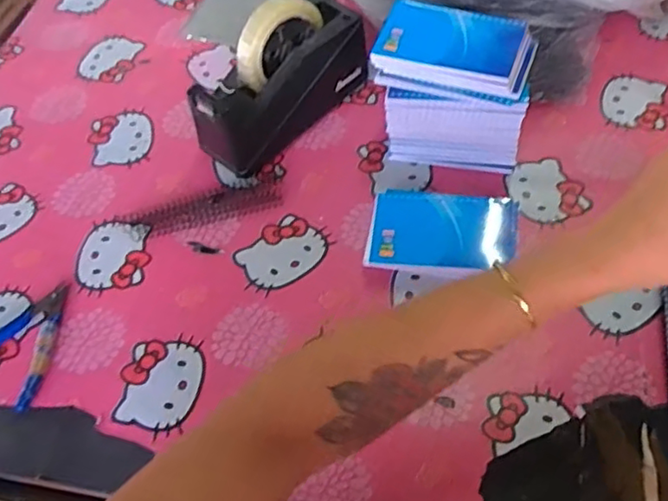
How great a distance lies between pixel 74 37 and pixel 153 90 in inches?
6.85

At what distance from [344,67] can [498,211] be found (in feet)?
0.823

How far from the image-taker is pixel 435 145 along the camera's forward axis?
2.096 ft

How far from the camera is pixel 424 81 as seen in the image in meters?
0.583

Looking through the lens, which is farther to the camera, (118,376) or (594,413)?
(118,376)

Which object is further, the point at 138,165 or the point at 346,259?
the point at 138,165

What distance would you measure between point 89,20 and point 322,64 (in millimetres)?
409

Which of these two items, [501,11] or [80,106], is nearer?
[501,11]

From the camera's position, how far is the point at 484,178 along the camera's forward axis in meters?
0.645

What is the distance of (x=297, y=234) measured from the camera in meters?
0.639

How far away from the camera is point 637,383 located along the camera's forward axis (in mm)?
512

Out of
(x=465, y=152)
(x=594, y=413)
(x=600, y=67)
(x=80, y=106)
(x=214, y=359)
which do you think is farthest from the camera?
(x=80, y=106)

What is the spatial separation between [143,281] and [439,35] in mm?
379

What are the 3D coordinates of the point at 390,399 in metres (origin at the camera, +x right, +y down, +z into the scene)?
(0.034, 0.088, 0.366)

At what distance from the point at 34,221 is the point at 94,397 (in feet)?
0.765

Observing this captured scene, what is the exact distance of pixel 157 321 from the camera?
0.607 meters

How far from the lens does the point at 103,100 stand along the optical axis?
787mm

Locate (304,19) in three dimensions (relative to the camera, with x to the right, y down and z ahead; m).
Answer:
(-0.030, -0.246, 0.659)

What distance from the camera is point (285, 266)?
61.9 centimetres

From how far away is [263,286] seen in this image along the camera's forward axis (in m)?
0.609

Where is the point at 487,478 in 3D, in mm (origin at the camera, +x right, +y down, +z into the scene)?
(124, 183, 491)

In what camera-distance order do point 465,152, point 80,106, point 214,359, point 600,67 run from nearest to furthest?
point 214,359, point 465,152, point 600,67, point 80,106

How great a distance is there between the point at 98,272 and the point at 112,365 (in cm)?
10.8
